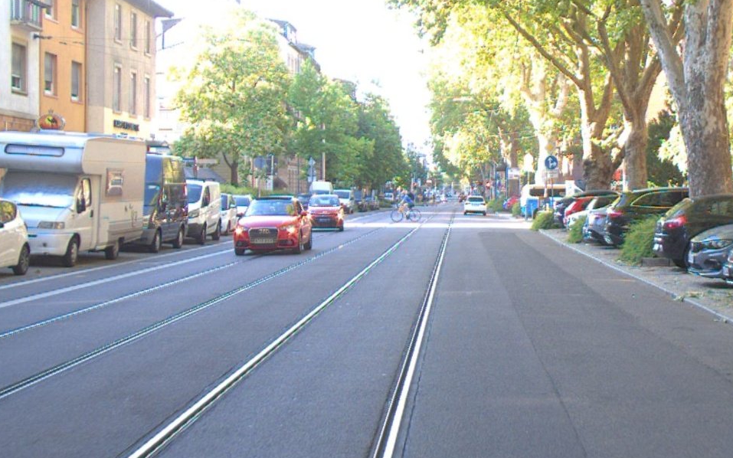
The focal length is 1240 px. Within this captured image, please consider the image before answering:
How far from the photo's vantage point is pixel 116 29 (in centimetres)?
5522

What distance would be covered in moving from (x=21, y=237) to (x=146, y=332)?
38.7 feet

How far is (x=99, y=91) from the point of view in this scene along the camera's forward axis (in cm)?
5354

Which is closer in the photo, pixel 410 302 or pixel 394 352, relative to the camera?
pixel 394 352

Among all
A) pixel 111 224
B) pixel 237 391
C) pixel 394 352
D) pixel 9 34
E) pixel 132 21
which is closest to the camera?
pixel 237 391

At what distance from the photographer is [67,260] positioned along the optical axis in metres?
28.2

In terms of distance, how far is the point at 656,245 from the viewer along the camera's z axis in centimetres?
2463

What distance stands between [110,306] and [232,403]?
8607 millimetres

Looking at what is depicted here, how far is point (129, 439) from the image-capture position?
8070 mm

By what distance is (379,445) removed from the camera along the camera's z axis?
7681 millimetres

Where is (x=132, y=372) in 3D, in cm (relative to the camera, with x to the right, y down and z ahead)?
(-199, 117, 1088)

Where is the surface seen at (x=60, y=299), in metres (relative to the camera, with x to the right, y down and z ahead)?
(-4.54, 1.00, 19.07)

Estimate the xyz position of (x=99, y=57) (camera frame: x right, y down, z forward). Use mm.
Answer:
(-11246, -6949, 53496)

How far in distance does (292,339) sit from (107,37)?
139 feet

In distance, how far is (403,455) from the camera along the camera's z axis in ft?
24.1

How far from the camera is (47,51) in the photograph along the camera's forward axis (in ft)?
159

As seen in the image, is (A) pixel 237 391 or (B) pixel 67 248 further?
(B) pixel 67 248

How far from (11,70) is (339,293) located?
29.0 meters

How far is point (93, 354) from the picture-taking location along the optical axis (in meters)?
12.2

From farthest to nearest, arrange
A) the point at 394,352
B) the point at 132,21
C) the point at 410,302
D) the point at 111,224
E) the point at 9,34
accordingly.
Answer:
1. the point at 132,21
2. the point at 9,34
3. the point at 111,224
4. the point at 410,302
5. the point at 394,352

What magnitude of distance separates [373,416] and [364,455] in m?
1.28

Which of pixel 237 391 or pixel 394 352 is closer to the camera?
pixel 237 391

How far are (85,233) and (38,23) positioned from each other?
2109 centimetres
